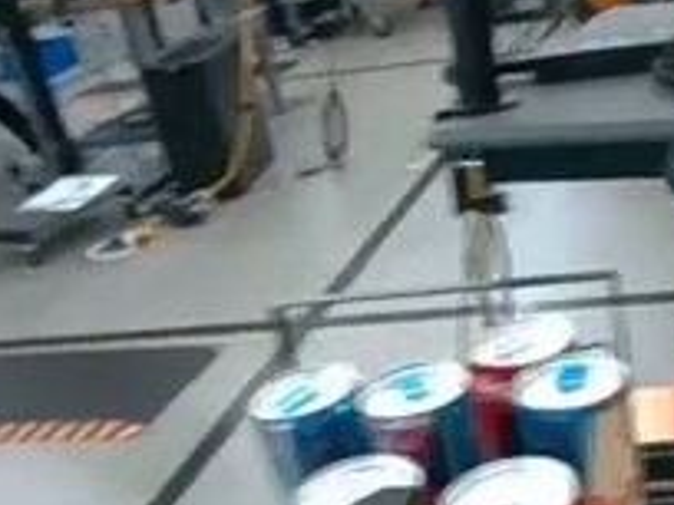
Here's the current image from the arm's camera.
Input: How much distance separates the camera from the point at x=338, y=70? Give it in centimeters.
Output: Around 607.2 centimeters.
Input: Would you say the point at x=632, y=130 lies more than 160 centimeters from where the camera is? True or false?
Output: False.
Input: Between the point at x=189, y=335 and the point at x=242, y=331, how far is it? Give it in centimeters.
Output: Around 16.8 centimeters.
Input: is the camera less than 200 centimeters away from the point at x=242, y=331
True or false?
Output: False.
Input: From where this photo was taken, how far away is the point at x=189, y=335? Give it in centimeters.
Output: Around 340.1 centimeters.
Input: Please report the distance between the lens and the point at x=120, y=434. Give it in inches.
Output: Around 114.6 inches.
